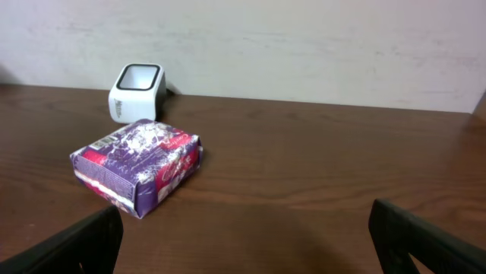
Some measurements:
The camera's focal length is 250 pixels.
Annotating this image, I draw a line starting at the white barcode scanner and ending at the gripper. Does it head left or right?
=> right
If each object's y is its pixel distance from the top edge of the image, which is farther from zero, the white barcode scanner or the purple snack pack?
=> the purple snack pack
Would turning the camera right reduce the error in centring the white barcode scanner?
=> no
